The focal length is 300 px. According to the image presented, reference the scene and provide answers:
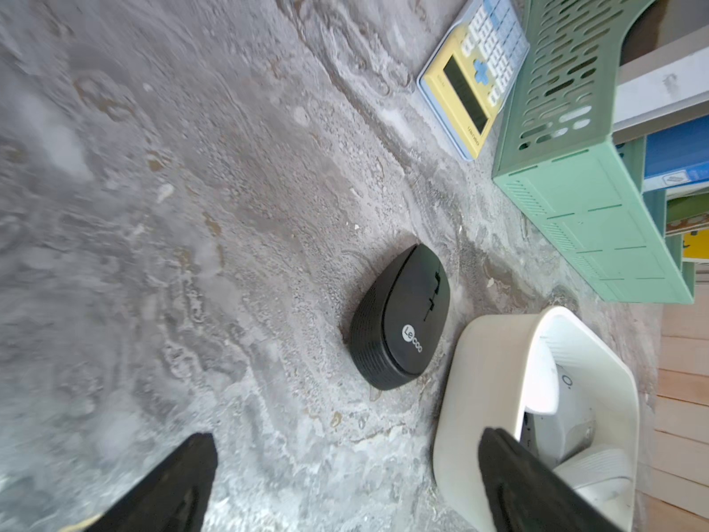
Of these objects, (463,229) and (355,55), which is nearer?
(355,55)

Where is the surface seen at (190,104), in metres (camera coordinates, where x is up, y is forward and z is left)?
(0.073, 0.143, 0.079)

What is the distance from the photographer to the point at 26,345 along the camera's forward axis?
0.349ft

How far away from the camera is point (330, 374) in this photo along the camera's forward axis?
0.590ft

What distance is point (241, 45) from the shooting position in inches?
6.28

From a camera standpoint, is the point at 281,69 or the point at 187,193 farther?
the point at 281,69

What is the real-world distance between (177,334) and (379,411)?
134 mm

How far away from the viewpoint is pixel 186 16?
0.145 meters

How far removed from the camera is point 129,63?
130 millimetres

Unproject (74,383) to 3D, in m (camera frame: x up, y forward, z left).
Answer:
(-0.043, 0.113, 0.110)

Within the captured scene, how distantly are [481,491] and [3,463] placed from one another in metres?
0.225

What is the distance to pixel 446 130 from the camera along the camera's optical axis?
0.252m

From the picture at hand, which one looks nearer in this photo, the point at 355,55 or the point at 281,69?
the point at 281,69

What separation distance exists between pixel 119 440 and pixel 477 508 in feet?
0.652

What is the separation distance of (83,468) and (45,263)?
0.077 meters

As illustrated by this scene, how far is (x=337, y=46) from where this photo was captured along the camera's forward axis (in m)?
0.196

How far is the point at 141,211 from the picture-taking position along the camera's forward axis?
129mm

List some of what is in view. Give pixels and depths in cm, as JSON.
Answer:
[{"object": "storage box", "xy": [473, 369], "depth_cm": 21.1}, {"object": "black mouse", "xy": [399, 317], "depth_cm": 17.8}]
